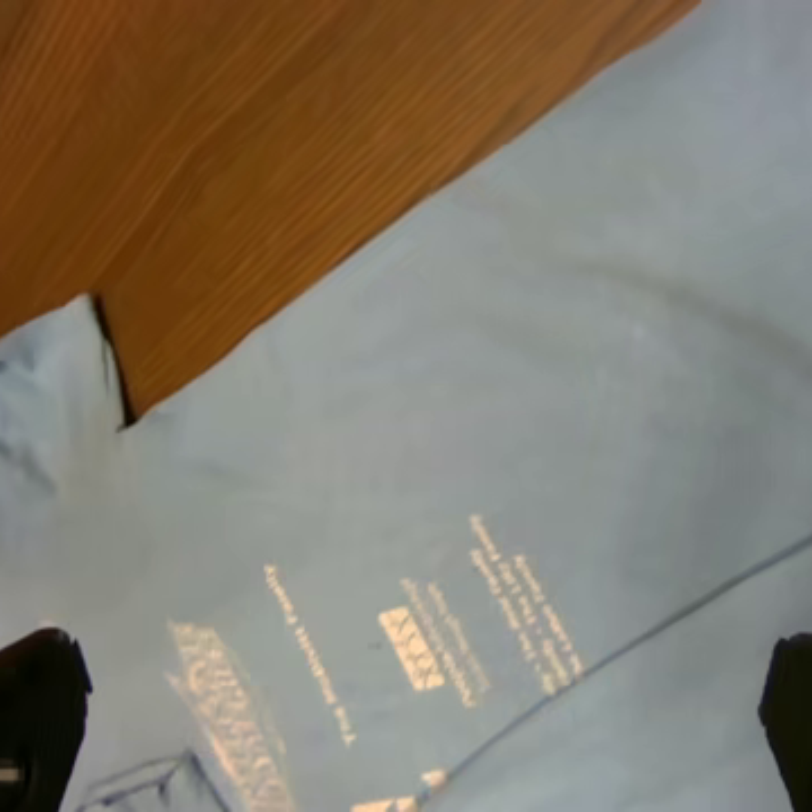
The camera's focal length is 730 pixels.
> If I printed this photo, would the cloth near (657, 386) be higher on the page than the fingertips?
yes
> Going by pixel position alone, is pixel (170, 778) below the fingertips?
yes
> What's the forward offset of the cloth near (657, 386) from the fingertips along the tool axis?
18.6 centimetres
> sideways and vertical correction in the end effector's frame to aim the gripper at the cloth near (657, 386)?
8.8 centimetres right / 3.9 centimetres down
